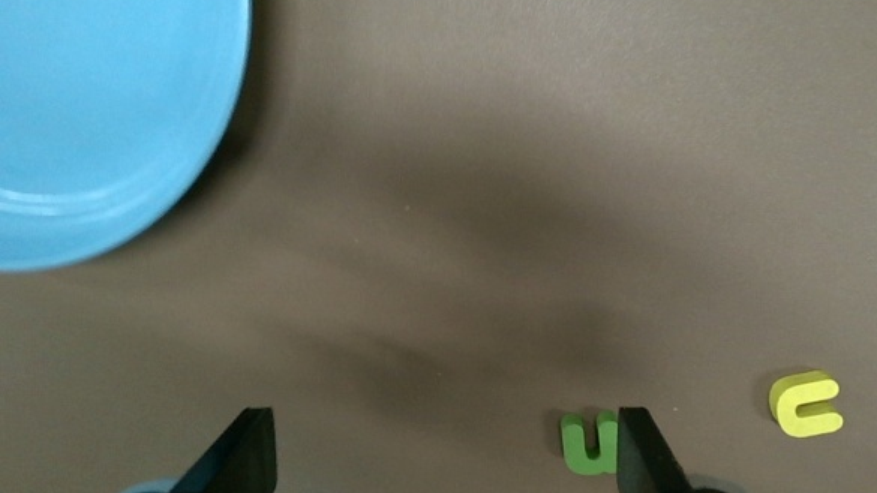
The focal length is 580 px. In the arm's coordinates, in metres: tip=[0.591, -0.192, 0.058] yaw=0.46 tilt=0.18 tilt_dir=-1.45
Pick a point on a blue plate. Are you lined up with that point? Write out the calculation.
Blue plate: pixel (125, 47)
Going straight down, the gripper lands at: (467, 316)
Offset right in the image ≈ -0.118 m
Offset up in the image ≈ 0.104 m
Image right, in the arm's axes = (cos(yaw), sin(yaw)) = (cos(0.46), sin(0.46)) = (0.896, 0.444)
Image up, in the arm's axes = (-sin(yaw), cos(yaw)) = (-0.444, 0.896)
Move = offset right × image right + offset up × image up = -0.118 × (0.896, 0.444) + 0.104 × (-0.444, 0.896) = (-0.152, 0.041) m
Target = tip + move = (0.591, -0.192) + (-0.152, 0.041) = (0.439, -0.151) m
Length of the move = √((-0.152)² + 0.041²) = 0.157 m
Lined up (within 0.02 m)? 0.157 ≥ 0.02, so no
